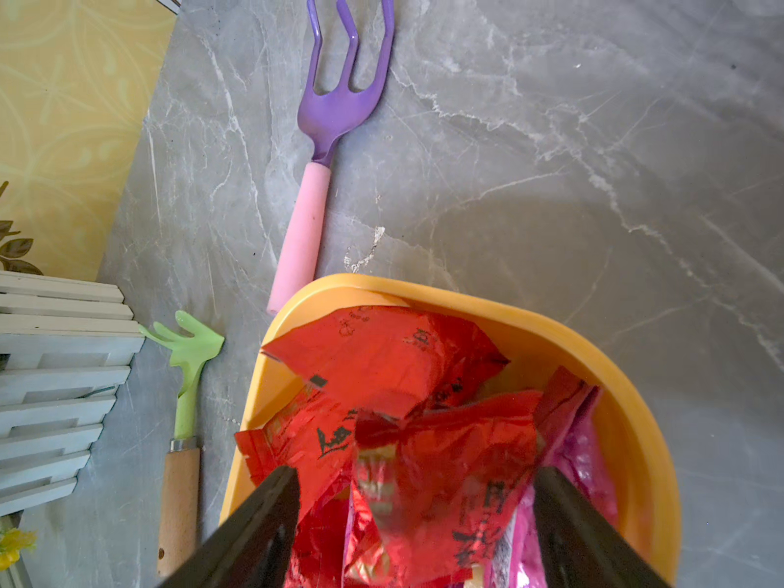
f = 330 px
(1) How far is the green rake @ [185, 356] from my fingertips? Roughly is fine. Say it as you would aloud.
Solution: Twenty-eight centimetres
